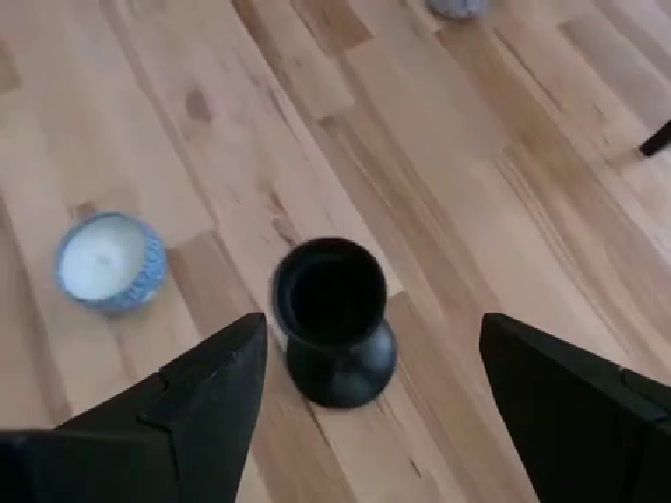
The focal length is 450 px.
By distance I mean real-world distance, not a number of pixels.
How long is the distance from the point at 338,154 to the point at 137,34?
20.9 cm

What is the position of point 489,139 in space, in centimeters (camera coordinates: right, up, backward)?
(11.6, 8.4, -33.8)

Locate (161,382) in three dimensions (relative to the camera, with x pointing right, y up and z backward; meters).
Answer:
(-0.027, -0.020, -0.070)

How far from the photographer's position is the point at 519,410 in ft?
0.29

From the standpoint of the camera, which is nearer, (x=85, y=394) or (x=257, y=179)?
(x=85, y=394)

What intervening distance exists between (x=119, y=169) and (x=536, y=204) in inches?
12.06

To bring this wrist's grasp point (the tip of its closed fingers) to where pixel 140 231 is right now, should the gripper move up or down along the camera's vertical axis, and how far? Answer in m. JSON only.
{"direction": "up", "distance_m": 0.031}

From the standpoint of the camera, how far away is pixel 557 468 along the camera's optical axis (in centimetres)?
7.7

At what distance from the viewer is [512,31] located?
37.0 cm

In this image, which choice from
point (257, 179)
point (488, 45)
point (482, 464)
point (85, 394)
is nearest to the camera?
point (482, 464)

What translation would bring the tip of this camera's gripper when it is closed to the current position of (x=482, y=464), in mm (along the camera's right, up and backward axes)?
(76, -108, -157)

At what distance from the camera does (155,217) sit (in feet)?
1.07

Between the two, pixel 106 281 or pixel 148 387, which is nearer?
pixel 148 387

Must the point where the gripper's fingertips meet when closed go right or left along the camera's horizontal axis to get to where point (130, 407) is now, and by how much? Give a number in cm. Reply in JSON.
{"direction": "left", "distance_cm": 4.0}

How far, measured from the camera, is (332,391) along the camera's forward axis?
0.27m

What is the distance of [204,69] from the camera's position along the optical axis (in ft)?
1.21

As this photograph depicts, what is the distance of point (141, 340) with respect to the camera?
11.67 inches

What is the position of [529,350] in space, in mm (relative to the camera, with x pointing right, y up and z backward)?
(36, -18, -84)

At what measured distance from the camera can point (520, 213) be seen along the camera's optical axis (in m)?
0.32

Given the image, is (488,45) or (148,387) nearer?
(148,387)

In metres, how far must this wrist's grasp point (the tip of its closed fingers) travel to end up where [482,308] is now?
0.21

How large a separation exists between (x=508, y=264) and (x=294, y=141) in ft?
0.58

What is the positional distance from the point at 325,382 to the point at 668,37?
38.8cm

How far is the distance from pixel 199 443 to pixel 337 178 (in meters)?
0.28

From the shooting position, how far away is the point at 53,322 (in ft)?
0.99

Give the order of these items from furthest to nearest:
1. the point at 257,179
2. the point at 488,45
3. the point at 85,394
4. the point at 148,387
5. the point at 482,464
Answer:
the point at 488,45, the point at 257,179, the point at 85,394, the point at 482,464, the point at 148,387

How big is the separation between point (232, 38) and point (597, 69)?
29.7 centimetres
